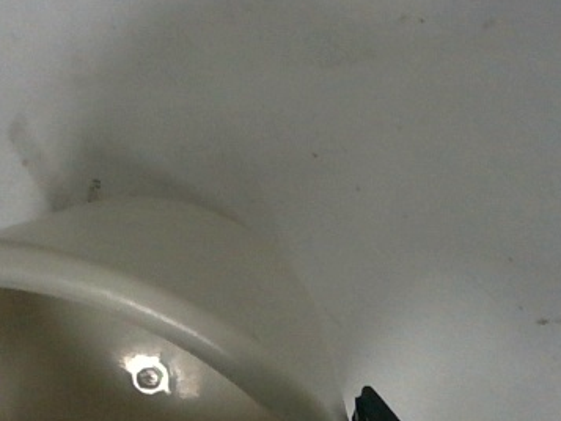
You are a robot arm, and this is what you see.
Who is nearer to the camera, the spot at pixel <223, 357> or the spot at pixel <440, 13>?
the spot at pixel <223, 357>
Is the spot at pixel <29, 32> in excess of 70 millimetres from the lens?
yes
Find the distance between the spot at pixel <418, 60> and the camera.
about 152 millimetres
